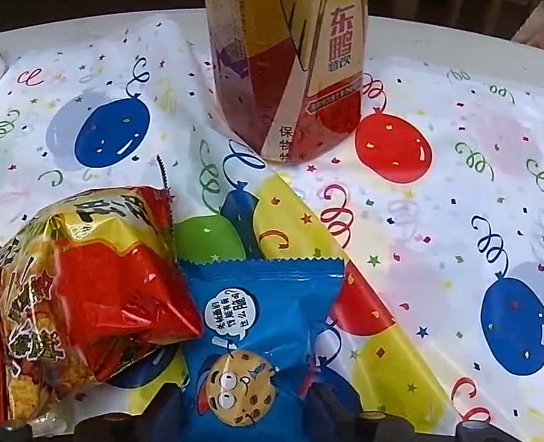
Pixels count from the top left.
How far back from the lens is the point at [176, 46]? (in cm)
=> Approx. 26.0 cm.
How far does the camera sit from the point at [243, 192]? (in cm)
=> Approx. 20.8 cm.
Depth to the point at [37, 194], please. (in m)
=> Approx. 0.235 m.
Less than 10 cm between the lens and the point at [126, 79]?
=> No.
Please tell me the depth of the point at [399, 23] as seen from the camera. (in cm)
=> Approx. 30.4 cm.
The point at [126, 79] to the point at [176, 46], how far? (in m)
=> Approx. 0.041 m.
